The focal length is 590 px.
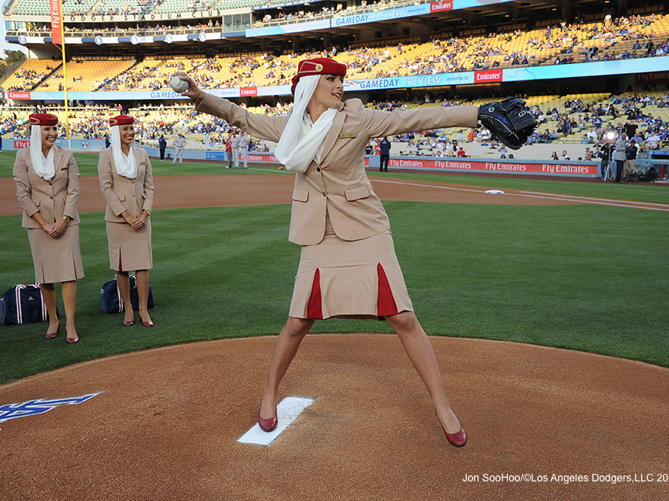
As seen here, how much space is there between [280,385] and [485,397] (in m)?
1.37

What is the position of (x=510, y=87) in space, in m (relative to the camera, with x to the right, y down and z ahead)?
(12.21, -11.37, 41.14)

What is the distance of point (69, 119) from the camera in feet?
192

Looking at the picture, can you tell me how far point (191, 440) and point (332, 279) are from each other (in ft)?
3.89

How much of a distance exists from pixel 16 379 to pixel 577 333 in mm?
4667

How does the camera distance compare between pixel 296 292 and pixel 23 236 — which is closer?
pixel 296 292

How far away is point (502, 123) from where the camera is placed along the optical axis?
3.14 metres

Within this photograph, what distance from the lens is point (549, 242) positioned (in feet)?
33.1

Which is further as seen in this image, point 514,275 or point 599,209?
point 599,209

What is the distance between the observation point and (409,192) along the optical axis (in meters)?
18.8

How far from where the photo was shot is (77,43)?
204 feet

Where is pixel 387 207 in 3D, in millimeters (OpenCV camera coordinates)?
(1320, -1075, 14777)

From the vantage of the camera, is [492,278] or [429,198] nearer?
[492,278]

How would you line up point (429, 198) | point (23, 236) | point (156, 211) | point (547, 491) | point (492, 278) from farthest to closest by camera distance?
point (429, 198)
point (156, 211)
point (23, 236)
point (492, 278)
point (547, 491)

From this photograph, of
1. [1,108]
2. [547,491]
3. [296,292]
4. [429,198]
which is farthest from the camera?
[1,108]

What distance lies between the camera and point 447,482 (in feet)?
9.26

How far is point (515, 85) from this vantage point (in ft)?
134

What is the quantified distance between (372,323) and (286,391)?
1.97m

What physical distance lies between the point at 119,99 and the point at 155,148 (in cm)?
1950

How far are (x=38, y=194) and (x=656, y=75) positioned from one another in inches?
1516

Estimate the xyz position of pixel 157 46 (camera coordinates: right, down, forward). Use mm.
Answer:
(-18947, -21844, 62938)

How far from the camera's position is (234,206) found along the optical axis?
596 inches

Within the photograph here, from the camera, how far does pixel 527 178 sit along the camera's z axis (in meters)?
27.0
